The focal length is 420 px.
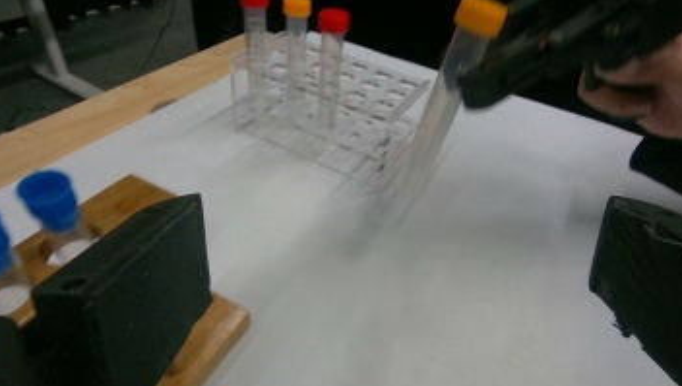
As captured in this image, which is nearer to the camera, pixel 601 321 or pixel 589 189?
pixel 601 321

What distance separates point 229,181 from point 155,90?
21.1cm

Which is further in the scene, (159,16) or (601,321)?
(159,16)

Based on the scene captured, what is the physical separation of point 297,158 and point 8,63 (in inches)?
74.41

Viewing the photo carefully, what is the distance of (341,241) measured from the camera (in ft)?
1.014

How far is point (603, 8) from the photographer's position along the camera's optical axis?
0.619 feet

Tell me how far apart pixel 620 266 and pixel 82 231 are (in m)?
0.183

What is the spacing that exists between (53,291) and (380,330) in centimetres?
22.0

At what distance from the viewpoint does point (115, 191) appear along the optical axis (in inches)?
8.04

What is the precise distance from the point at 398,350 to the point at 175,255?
19.7 cm

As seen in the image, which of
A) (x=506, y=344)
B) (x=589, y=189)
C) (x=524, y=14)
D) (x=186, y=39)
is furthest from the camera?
(x=186, y=39)

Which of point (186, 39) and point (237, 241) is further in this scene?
point (186, 39)

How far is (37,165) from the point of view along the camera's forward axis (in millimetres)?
373

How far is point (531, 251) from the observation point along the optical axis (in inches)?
12.50

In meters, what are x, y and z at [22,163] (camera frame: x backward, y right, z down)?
(-0.372, -0.273, -0.025)

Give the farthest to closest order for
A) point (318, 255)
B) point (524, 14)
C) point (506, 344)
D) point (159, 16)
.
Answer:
point (159, 16), point (318, 255), point (506, 344), point (524, 14)

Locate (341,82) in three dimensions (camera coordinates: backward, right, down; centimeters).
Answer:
(-35.2, 0.1, -9.2)

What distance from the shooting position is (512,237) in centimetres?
32.7

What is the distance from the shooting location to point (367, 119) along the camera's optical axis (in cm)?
33.3

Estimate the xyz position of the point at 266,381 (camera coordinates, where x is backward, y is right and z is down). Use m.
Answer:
(-0.226, -0.040, 0.101)

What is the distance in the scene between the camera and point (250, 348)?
240mm

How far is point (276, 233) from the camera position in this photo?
1.014 ft

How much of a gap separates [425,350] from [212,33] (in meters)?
1.479
